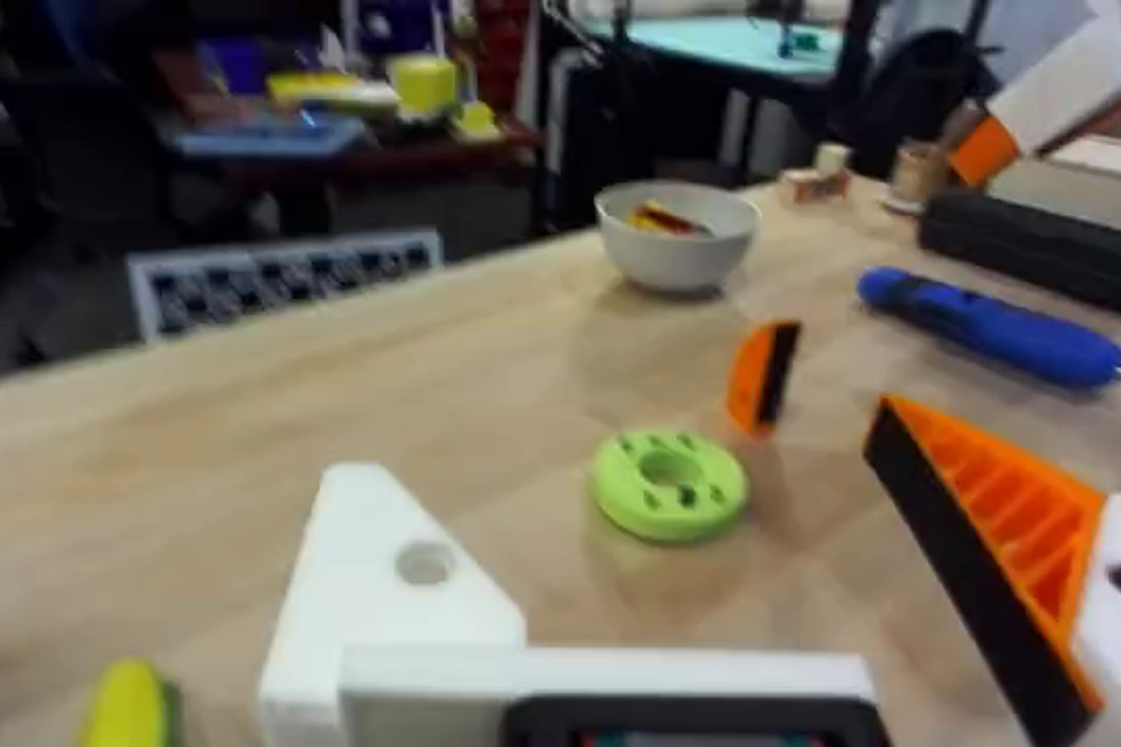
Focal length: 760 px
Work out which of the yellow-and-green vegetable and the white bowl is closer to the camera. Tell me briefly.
The yellow-and-green vegetable.

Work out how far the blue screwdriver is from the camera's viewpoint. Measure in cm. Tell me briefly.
Somewhere near 59.4cm.

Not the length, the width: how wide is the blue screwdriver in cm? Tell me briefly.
roughly 4.7cm

